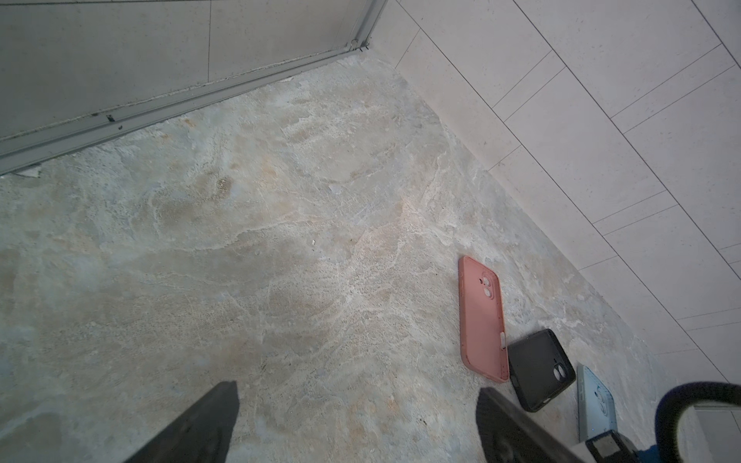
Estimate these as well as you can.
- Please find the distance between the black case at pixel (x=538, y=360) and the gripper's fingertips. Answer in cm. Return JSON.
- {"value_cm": 40.4}
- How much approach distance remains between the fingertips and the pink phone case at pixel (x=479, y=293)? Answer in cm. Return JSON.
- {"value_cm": 24.2}
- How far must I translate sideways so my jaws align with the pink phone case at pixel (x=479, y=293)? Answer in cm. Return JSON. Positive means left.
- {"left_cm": -18.1}
